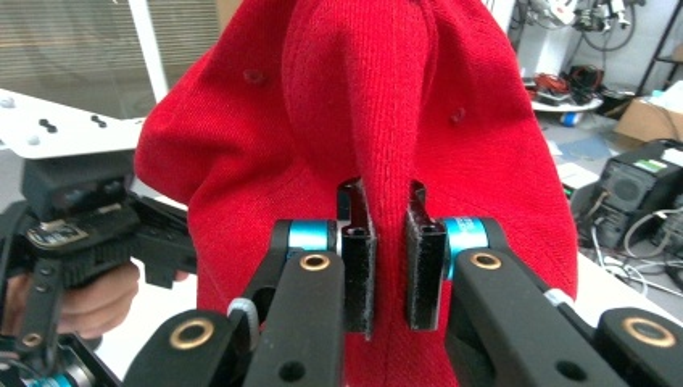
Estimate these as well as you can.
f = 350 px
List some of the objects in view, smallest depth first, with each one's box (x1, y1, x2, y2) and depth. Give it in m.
black electronic box: [585, 140, 683, 248]; 1.271 m
cardboard box: [615, 98, 683, 142]; 2.039 m

